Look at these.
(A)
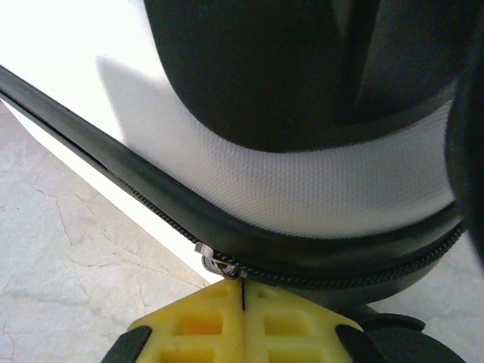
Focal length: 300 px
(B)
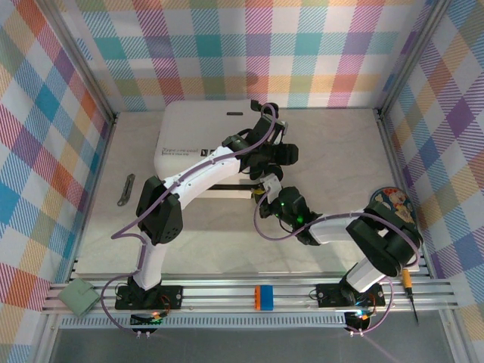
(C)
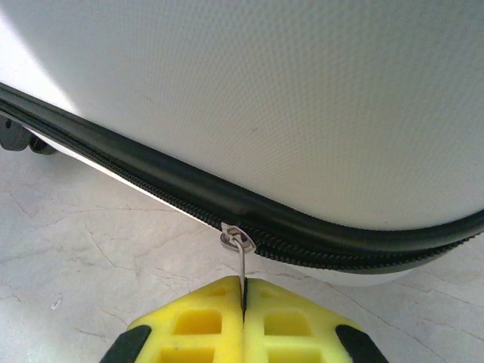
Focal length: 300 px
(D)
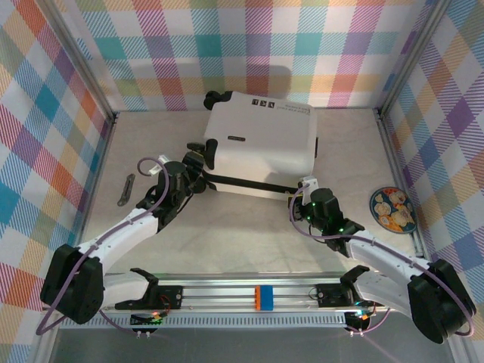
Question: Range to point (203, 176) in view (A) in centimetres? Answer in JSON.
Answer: {"result_cm": 7.5}

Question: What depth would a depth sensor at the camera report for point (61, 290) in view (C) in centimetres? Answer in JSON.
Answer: {"result_cm": 23.8}

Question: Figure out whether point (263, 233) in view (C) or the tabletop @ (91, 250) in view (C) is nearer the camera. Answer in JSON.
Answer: {"result": "point (263, 233) in view (C)"}

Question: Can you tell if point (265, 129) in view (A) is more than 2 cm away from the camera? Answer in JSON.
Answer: {"result": true}

